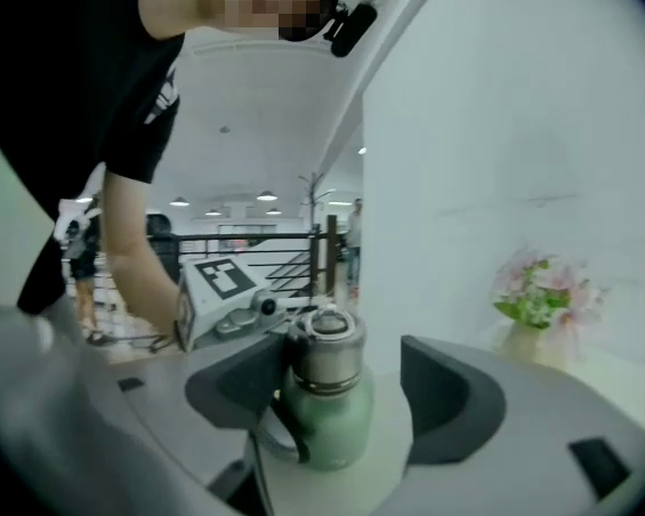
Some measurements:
Question: Where along the depth axis is the lid seen at (325, 351), counting from the camera in metres?
Answer: approx. 0.077 metres

Question: Find the depth of the point at (465, 114). Answer in metres.
Answer: approx. 0.338 metres

Question: Give the depth of the point at (436, 129) relative to the camera. Answer in metres.
Answer: approx. 0.470 metres

Question: What's the camera depth reading for the point at (239, 325) in metres?
Answer: approx. 0.145 metres

Question: Does the point at (357, 104) or the point at (182, 171) sit farther from the camera?
Answer: the point at (182, 171)

